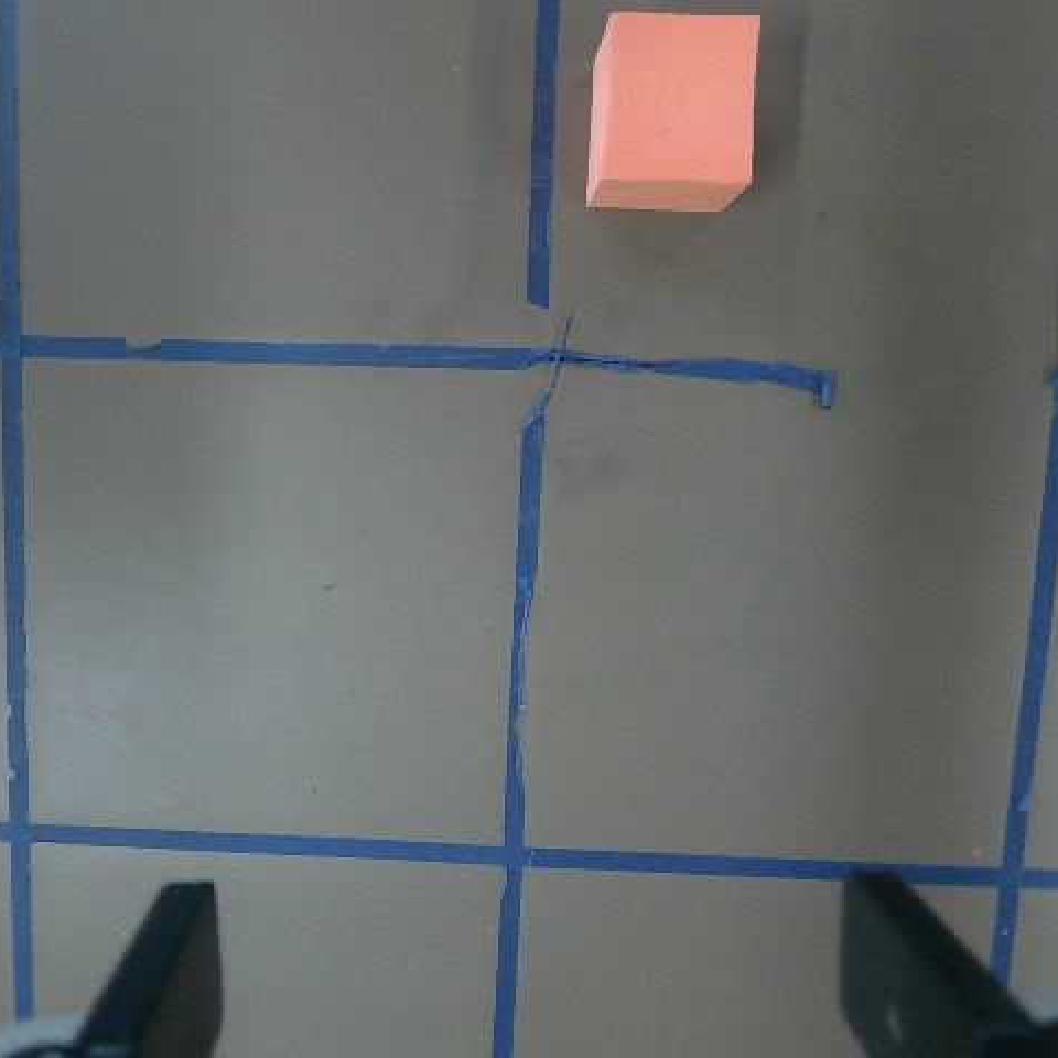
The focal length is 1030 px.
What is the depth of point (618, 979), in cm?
50.8
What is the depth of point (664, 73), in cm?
39.3
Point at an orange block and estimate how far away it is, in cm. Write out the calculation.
Pixel: (677, 109)
Endpoints: (592, 108), (755, 115)
Apparent size = √((755 - 592)² + (115 - 108)²) = 163 px
True size ≈ 6.4 cm
Depth = focal length · true size / apparent size = 1030 · 6.4 / 163 = 40.4 cm
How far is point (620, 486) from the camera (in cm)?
47.5
